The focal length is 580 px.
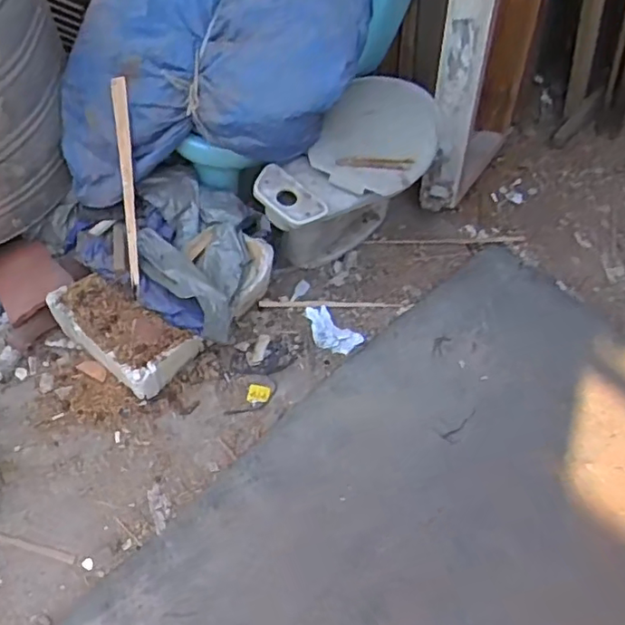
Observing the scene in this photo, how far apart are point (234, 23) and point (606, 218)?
141.6cm

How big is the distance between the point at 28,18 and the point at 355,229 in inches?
43.17

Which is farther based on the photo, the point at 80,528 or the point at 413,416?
the point at 413,416

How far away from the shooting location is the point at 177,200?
1676mm

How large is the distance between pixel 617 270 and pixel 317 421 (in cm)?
120.1

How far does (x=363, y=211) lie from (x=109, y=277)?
89.1cm

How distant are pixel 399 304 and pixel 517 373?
1.277 feet

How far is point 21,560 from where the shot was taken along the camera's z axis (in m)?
1.294

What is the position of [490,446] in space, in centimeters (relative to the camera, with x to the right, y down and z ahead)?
(46.3, 36.2, 160.2)

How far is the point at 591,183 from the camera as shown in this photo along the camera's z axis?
7.534 feet

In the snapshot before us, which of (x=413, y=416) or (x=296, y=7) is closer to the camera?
(x=296, y=7)

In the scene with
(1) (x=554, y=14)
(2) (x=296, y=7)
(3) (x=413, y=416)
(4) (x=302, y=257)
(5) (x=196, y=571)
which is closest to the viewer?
(5) (x=196, y=571)

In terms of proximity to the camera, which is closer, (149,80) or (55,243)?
(149,80)

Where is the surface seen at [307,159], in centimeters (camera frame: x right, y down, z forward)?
(-2.4, -38.8, 157.0)

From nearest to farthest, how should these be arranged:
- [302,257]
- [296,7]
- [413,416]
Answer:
[296,7]
[413,416]
[302,257]

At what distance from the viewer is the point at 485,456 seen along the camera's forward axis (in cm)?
158.8

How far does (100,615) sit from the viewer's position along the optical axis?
123.0 centimetres

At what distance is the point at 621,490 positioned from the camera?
163.7 cm

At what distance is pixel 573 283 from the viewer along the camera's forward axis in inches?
79.99

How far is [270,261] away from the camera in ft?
5.523

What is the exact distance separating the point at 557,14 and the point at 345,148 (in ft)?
4.057

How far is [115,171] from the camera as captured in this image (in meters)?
1.591

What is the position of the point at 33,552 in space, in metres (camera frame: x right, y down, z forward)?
(-0.688, 0.589, 1.309)
